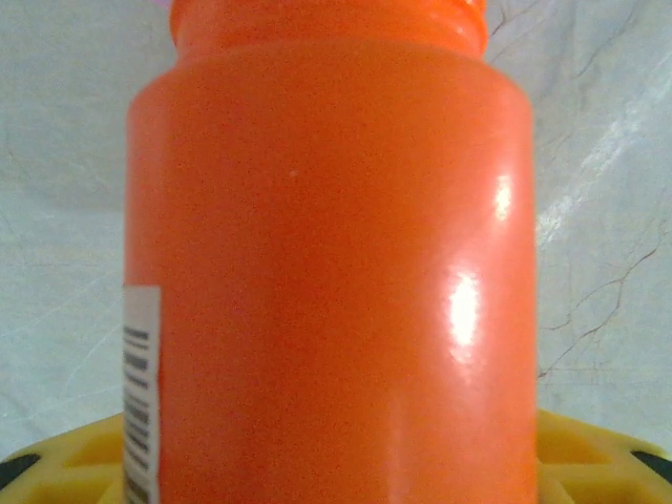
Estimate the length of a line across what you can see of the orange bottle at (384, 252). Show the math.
Real span ≈ 5.5 cm
Opposite edges: (126, 252), (533, 252)
Span in pixels = 533 − 126 = 407 px
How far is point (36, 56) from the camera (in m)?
0.11
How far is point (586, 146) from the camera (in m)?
0.10
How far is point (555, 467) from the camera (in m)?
0.06
